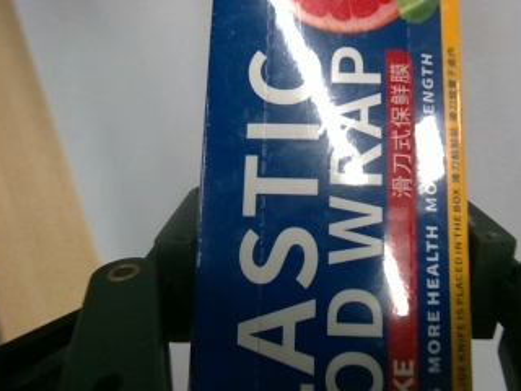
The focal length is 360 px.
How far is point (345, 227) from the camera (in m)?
0.07
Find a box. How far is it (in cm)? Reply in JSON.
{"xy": [331, 310], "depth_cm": 6.8}
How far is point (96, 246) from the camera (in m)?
0.17
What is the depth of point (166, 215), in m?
0.17
